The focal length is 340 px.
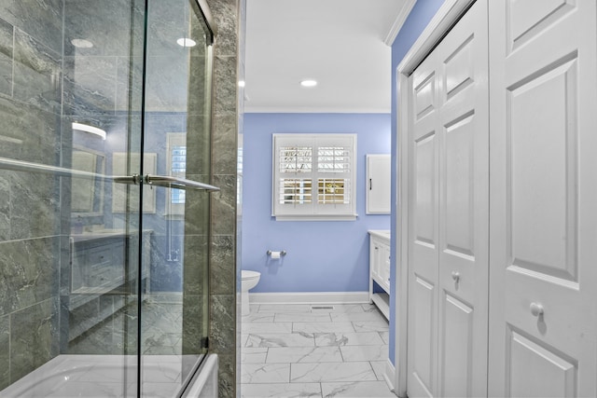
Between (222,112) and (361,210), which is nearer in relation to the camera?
(222,112)

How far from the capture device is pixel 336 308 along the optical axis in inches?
157

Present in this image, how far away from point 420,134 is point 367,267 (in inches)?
103

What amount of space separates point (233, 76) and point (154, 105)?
696 millimetres

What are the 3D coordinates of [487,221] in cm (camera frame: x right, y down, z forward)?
(69, 8, 124)

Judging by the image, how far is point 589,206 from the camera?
807 mm

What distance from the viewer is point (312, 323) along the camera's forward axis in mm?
3443

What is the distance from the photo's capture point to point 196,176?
1517 mm

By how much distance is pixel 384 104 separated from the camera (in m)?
4.07

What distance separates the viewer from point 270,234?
424 cm

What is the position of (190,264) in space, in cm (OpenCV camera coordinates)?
(-47, 29, 150)

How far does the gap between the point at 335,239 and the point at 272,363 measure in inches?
76.0

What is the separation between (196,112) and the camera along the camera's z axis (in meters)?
1.52

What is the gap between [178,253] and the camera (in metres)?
1.38

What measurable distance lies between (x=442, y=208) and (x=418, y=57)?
89 centimetres

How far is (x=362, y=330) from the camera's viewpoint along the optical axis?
128 inches

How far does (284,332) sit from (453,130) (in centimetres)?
245

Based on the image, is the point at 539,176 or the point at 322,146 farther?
the point at 322,146

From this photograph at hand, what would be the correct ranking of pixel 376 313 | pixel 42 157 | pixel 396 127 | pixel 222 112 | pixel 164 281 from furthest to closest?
1. pixel 376 313
2. pixel 396 127
3. pixel 222 112
4. pixel 164 281
5. pixel 42 157

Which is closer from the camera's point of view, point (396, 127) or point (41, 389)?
point (41, 389)

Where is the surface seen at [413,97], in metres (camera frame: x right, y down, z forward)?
(0.69, -0.61, 2.06)

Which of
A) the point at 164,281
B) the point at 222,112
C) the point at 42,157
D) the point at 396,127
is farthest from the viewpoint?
the point at 396,127

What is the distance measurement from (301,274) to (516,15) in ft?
11.7
